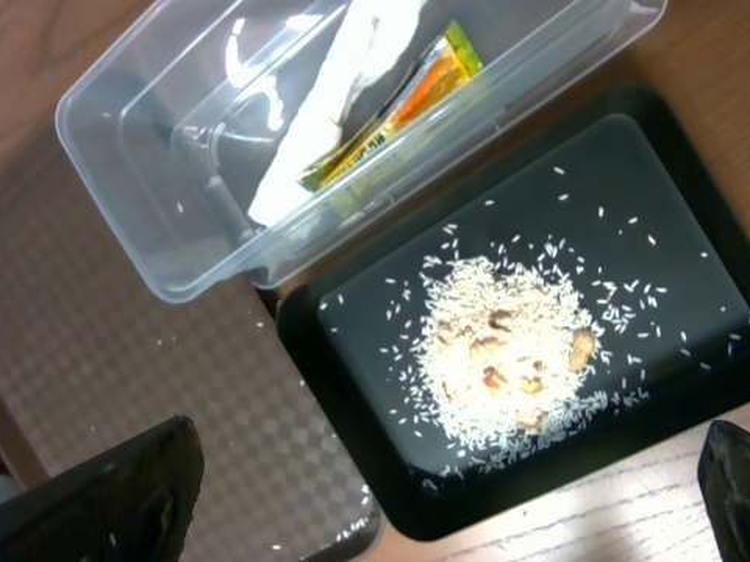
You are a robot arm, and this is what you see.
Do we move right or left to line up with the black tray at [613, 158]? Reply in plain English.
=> Relative to the end effector, the black tray at [613, 158] falls on the right.
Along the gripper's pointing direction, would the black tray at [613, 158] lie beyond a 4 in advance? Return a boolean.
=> True
